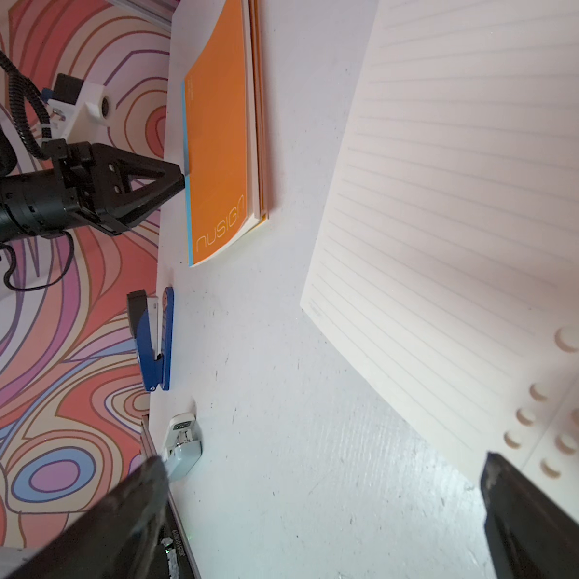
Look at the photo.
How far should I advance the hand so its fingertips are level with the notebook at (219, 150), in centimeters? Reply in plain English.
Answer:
Looking down the gripper's axis, the fingertips are behind the notebook at (219, 150) by 27.4 cm.
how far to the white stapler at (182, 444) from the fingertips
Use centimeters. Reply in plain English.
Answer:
From the fingertips, the distance to the white stapler at (182, 444) comes to 35.6 cm.
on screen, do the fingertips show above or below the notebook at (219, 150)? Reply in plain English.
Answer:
The fingertips appear below the notebook at (219, 150) in the picture.
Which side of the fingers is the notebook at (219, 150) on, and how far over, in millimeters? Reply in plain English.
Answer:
The side offset from the fingertips to the notebook at (219, 150) works out to 109 mm left.
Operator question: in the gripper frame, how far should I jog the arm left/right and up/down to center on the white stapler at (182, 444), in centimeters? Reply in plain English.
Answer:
The sideways and vertical offset from the gripper's axis to the white stapler at (182, 444) is 17.5 cm left and 23.5 cm down.
